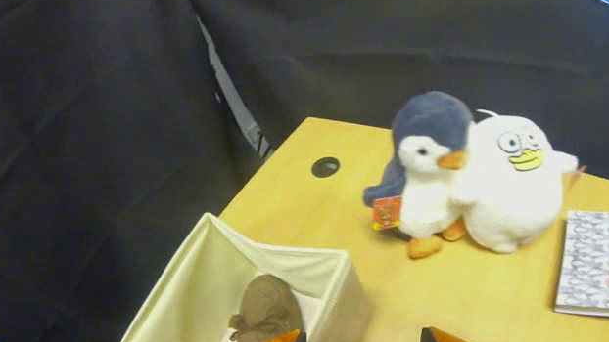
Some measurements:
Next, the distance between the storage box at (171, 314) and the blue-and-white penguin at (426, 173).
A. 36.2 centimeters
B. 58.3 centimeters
A. 36.2 centimeters
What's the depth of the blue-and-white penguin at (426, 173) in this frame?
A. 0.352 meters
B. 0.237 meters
A. 0.352 meters
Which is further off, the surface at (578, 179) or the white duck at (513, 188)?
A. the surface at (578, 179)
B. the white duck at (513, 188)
A. the surface at (578, 179)
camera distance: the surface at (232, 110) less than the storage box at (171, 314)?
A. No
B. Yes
A. No
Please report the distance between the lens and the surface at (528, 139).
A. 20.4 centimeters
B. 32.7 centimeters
B. 32.7 centimeters
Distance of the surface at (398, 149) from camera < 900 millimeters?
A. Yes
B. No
A. Yes
